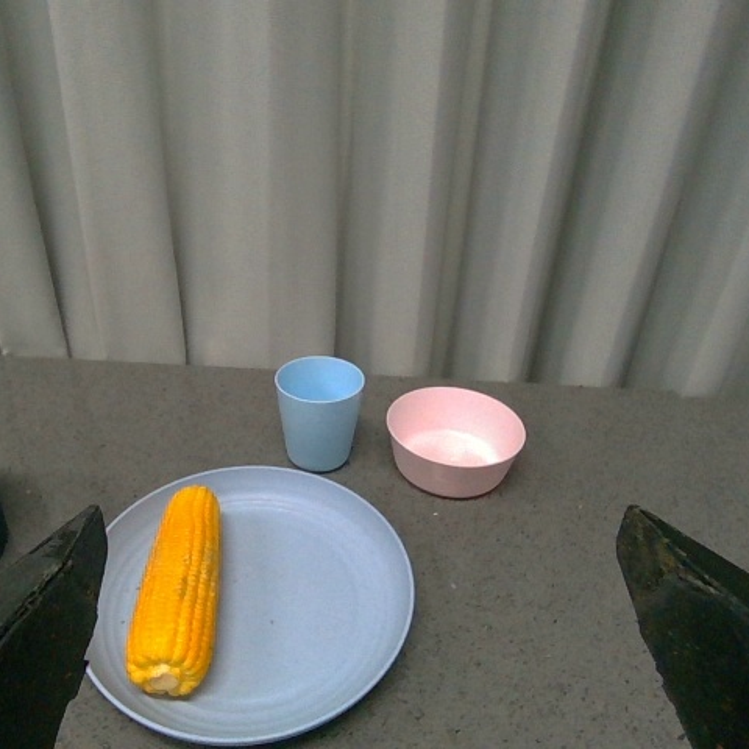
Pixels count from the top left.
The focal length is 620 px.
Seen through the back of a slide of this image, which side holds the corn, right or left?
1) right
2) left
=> 1)
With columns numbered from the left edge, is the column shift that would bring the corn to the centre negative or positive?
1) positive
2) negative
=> 1)
